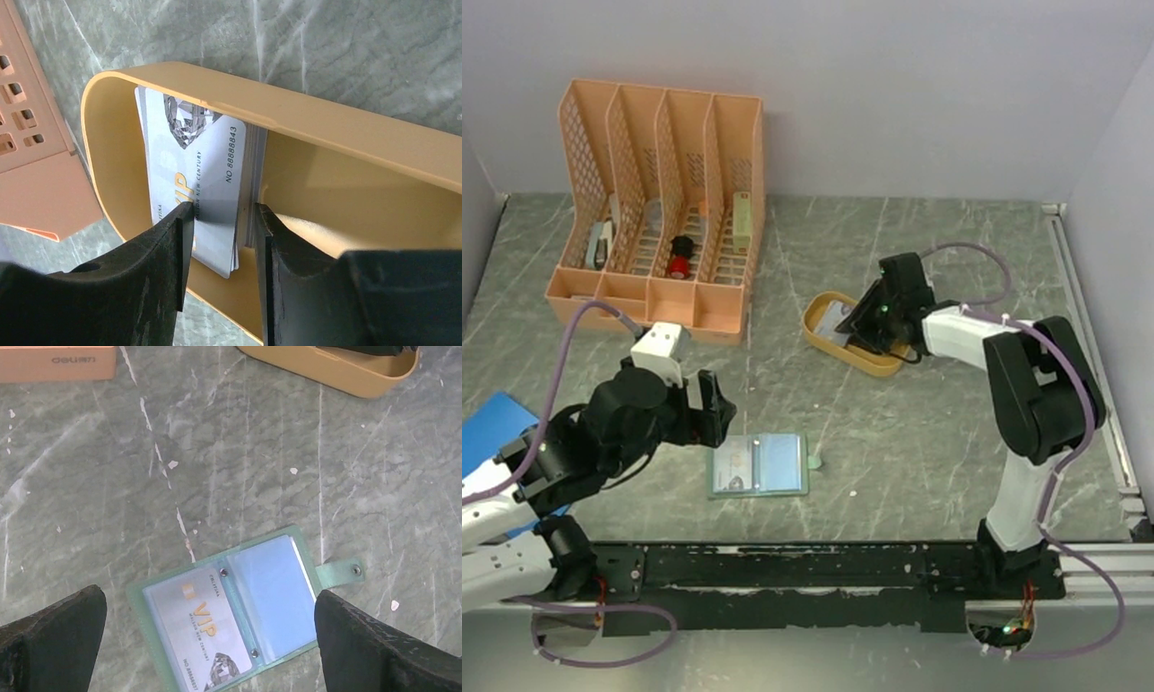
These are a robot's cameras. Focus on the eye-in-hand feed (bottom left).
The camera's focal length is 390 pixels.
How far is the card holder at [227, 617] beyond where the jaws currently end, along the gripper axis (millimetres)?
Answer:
Close to 72 millimetres.
